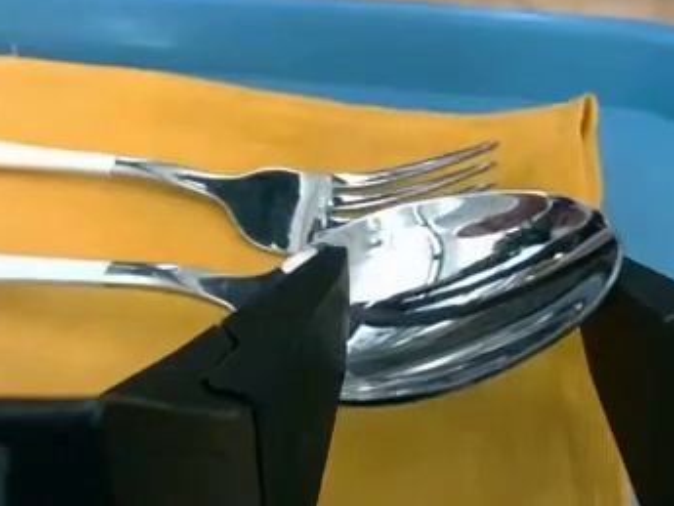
As viewed by the camera, the gripper fingers sit, relative to the thin metal utensil at (286,204), on the right.
For it to be horizontally centred in the picture, the spoon at (481,266) would have to travel to the left.
